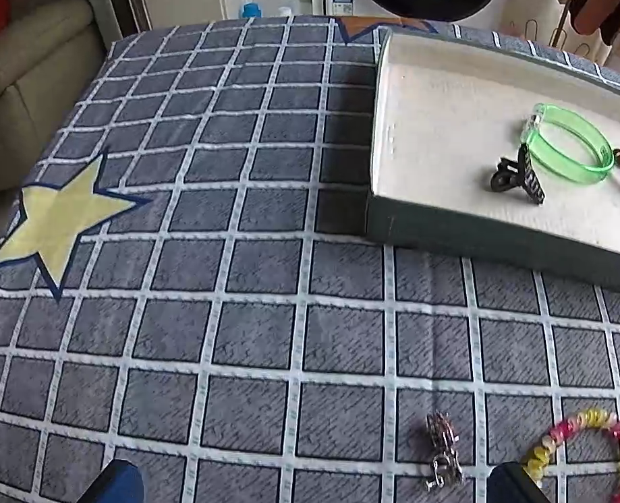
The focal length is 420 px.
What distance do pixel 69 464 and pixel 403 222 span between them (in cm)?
20.5

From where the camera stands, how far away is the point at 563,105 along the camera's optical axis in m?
0.312

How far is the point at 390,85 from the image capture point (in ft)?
1.033

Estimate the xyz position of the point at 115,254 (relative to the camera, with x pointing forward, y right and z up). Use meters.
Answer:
(0.230, -0.115, 0.003)

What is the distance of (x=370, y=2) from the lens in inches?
47.50

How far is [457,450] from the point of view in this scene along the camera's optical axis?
0.520 feet

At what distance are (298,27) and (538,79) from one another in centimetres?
23.2

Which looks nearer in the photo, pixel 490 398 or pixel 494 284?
pixel 490 398

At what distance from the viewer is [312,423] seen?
16.9cm

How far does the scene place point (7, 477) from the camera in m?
0.152

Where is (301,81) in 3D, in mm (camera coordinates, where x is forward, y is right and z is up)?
(324, -7, 141)

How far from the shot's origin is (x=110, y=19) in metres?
0.992

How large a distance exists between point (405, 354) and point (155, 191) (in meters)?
0.185

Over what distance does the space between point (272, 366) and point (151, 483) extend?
79 millimetres

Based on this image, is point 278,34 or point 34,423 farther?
point 278,34

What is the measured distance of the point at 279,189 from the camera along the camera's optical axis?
25.2 centimetres

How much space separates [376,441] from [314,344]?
0.176 ft

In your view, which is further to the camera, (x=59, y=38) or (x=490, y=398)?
(x=59, y=38)

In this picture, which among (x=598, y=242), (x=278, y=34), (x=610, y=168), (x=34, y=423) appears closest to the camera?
(x=34, y=423)

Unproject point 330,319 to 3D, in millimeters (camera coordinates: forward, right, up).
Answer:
(197, 10, -33)

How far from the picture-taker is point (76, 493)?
150 mm

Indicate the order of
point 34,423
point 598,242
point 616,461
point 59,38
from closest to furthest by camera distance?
point 616,461
point 34,423
point 598,242
point 59,38

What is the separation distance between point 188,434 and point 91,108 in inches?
12.11
